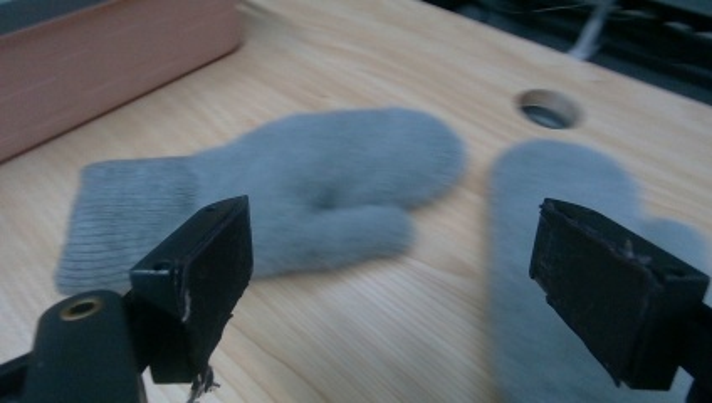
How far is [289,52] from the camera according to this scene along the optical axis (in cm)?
33.0

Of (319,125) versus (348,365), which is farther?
(319,125)

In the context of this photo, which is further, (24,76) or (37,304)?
(24,76)

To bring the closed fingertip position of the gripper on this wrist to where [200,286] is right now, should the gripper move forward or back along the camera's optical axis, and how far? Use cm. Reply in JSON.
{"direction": "back", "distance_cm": 4.2}

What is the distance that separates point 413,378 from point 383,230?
7.3cm

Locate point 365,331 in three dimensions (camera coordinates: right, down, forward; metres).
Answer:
(0.005, 0.064, 0.178)

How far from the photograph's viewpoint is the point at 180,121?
271mm

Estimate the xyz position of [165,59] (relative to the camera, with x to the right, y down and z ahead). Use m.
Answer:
(-0.149, -0.111, 0.284)

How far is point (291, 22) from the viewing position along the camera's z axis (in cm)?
36.4

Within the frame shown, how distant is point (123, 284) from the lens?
166 mm

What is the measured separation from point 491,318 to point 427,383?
1.83 inches

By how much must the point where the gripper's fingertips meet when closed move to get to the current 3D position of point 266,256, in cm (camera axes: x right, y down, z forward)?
(-5.2, 2.0, 6.3)

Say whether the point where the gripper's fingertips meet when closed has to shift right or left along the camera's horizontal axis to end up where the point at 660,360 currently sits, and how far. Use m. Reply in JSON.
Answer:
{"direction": "right", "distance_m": 0.045}

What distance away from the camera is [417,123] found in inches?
9.04

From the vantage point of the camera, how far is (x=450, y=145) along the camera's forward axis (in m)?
0.223

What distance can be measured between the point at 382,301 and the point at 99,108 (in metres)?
0.249

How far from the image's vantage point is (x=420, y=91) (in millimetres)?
297

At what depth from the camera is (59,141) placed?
0.256 m

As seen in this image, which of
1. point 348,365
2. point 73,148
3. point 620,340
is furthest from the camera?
point 73,148

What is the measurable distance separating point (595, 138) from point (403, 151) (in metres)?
0.156

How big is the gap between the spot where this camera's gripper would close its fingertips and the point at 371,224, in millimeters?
83

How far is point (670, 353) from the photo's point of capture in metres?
0.064

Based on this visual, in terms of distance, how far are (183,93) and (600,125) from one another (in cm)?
32.4

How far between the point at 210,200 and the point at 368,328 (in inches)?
4.10

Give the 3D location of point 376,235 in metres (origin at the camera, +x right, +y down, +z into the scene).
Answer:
(0.012, 0.019, 0.195)

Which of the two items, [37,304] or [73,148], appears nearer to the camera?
[37,304]

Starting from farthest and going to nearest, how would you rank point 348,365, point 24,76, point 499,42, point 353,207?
point 499,42
point 24,76
point 353,207
point 348,365
